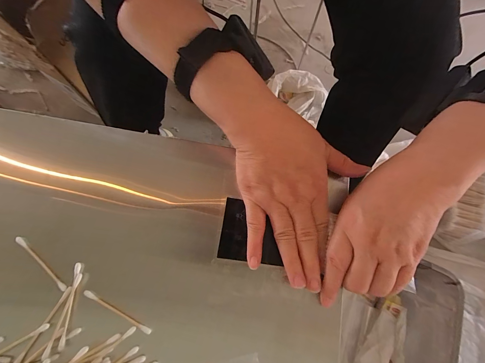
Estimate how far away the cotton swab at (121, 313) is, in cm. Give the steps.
Edges: (84, 291), (151, 333)
True size: about 7.2 cm
Size in the image = sqrt((151 - 84)^2 + (333 - 291)^2) = 79 px
Focal length: about 250 px
Distance = focal length * true size / size in the image = 250 * 7.2 / 79 = 22.8 cm
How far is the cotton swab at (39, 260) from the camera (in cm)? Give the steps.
Edges: (17, 236), (66, 289)
True size: about 6.9 cm
Size in the image = sqrt((66 - 17)^2 + (289 - 236)^2) = 72 px
Distance = focal length * true size / size in the image = 250 * 6.9 / 72 = 24.0 cm
